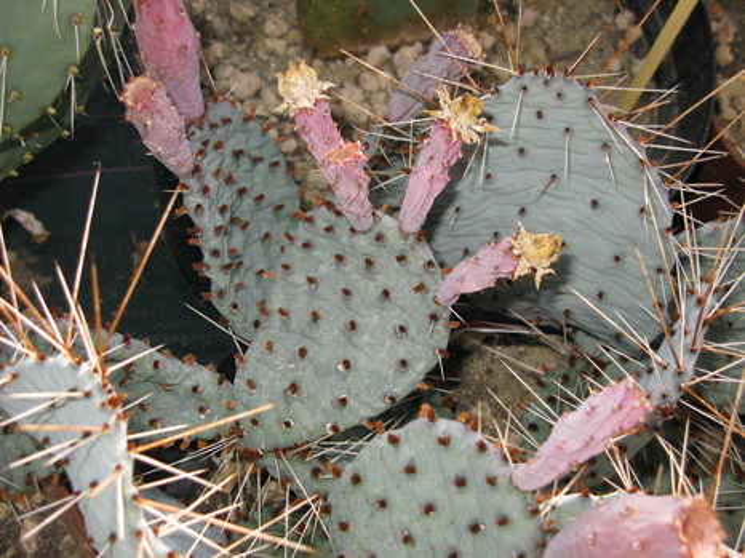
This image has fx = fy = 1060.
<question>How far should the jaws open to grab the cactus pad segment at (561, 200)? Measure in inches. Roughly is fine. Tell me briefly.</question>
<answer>That'd be about 4 inches.</answer>
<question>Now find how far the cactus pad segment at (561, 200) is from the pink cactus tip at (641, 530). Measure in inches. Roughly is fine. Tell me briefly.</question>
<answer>Roughly 8 inches.</answer>
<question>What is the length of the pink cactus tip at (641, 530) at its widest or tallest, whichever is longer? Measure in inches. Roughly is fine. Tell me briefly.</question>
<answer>Probably 2 inches.</answer>
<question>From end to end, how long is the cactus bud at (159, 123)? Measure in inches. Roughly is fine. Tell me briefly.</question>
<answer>About 2 inches.</answer>
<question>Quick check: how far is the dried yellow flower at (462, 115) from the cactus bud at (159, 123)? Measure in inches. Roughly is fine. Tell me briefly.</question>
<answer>They're about 5 inches apart.</answer>
